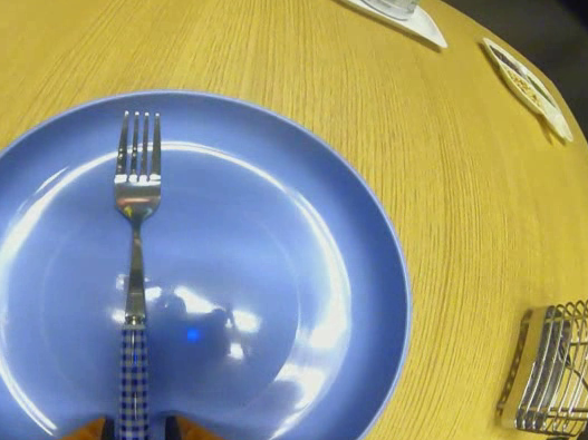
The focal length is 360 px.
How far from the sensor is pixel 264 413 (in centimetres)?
12.0

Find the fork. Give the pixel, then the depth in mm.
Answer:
[134, 312], 113 mm

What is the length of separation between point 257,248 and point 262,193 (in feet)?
0.09

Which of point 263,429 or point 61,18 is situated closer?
point 263,429

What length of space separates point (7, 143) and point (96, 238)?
0.257 ft

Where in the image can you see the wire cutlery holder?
[568,369]

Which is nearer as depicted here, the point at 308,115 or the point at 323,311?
the point at 323,311

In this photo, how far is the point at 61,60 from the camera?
0.16 meters

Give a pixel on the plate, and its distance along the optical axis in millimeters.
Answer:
(267, 201), 150 millimeters

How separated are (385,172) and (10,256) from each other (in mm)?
190

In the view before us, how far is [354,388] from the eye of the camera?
0.426 ft

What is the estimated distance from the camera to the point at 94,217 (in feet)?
0.40

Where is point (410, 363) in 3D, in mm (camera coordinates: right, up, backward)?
(67, -77, -166)

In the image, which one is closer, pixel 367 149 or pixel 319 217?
pixel 319 217

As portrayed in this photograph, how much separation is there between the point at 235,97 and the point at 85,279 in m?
0.13

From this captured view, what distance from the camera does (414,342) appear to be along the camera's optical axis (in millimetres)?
170

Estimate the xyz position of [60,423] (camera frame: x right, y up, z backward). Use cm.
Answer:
(-7.9, -8.7, -9.0)

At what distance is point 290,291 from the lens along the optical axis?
5.59 inches

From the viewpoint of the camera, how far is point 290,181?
15.4cm

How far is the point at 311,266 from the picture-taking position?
148 mm
